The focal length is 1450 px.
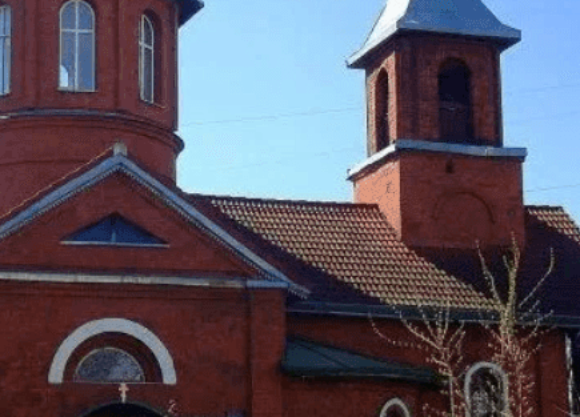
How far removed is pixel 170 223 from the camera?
21554mm

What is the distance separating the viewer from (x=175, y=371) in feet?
69.7

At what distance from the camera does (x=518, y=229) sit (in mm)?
27867

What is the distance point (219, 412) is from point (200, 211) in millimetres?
3013

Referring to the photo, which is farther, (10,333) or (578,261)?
(578,261)

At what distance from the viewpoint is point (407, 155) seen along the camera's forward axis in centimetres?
2734

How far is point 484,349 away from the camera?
25507 mm

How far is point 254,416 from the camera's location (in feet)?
70.4

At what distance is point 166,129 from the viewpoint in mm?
25440

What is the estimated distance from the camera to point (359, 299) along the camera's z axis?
2463cm

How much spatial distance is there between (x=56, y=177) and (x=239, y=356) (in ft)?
15.6

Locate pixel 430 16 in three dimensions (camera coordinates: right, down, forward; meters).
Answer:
(2.64, -3.64, 28.02)

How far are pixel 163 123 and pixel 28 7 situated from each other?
3.08 metres

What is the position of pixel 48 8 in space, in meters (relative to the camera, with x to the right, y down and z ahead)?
(-4.11, -3.41, 24.59)

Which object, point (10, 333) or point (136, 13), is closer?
point (10, 333)

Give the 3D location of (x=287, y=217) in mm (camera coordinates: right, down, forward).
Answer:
(-53, 172, 26795)

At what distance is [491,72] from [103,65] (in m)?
7.91

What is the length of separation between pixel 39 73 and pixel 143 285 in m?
5.12

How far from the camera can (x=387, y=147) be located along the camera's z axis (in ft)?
92.3

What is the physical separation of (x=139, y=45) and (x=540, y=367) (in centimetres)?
908

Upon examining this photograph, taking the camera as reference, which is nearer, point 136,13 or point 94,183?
point 94,183
